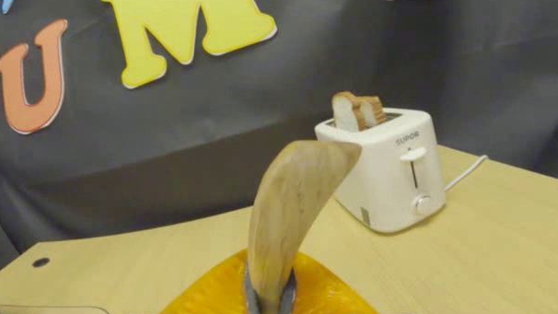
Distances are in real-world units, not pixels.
Measure the spot at pixel x=313, y=93 to the spot at pixel x=330, y=291, straight line. Reply in plain English. Answer: The spot at pixel x=313, y=93 and the spot at pixel x=330, y=291 sit about 0.486 meters from each other.
How far into the scene is the spot at pixel x=21, y=157, counting from the camera? Reply in plain English. Answer: Along the camera's viewing axis, the spot at pixel x=21, y=157 is 0.637 meters out.
At what distance from the camera does the spot at pixel x=52, y=82 appear? Reply in plain English. Answer: The distance from the camera to the spot at pixel x=52, y=82 comes out to 0.591 meters.
Depth of the spot at pixel x=59, y=76 from the viewer? Reply in plain English. Answer: The distance from the camera to the spot at pixel x=59, y=76 comes out to 0.586 meters.
So how far is the spot at pixel x=100, y=57 from the spot at pixel x=21, y=157? Reply in plain English. Answer: The actual distance between the spot at pixel x=100, y=57 and the spot at pixel x=21, y=157 is close to 0.438 meters.
